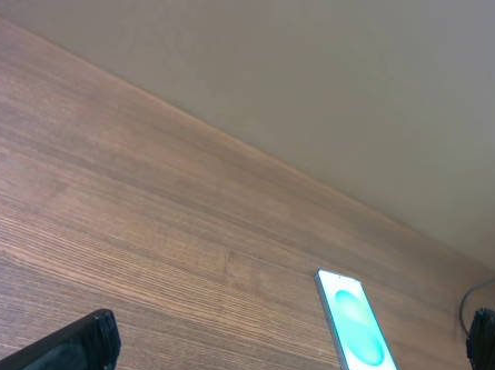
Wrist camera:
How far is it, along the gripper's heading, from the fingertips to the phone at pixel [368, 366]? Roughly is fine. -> 0.17 m
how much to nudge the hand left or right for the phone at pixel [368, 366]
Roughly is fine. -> right by 0.07 m
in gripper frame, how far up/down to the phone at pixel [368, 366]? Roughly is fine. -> down by 0.23 m
